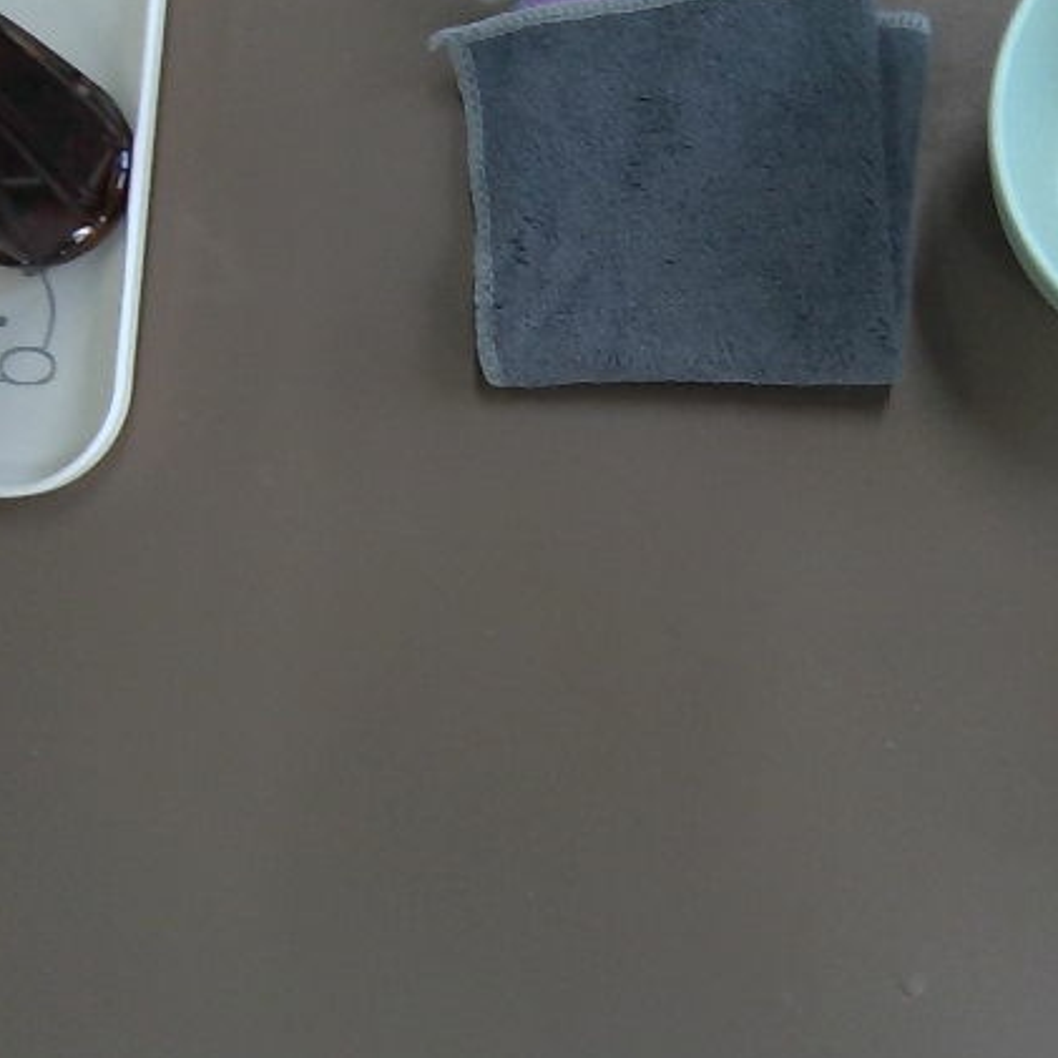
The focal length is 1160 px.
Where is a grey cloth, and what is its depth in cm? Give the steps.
Pixel: (687, 187)
Edge pixels: (468, 174), (910, 174)
Span in pixels = 910 - 468 = 442 px
Physical span ≈ 13.2 cm
Distance from the camera = focal length × physical span / span in pixels = 1160 × 13.2 / 442 = 34.6 cm
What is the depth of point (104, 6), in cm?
36.8
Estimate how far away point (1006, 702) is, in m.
0.328
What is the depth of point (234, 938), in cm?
34.0
